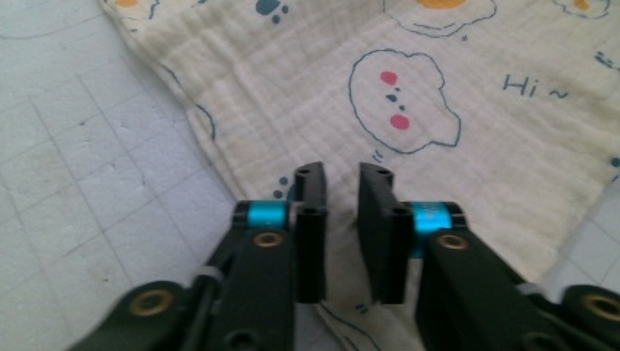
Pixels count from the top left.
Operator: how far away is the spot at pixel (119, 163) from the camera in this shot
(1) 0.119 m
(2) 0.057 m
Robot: 1
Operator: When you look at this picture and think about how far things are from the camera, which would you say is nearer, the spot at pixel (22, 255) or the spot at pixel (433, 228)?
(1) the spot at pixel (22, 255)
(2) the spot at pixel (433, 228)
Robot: 2
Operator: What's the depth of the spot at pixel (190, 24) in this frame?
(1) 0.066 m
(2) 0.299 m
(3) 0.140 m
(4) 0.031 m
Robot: 3
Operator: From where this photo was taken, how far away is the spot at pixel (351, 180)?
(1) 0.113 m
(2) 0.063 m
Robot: 1
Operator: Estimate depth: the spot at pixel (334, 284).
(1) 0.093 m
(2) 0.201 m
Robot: 1
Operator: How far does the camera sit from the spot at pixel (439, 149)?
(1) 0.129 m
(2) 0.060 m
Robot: 1
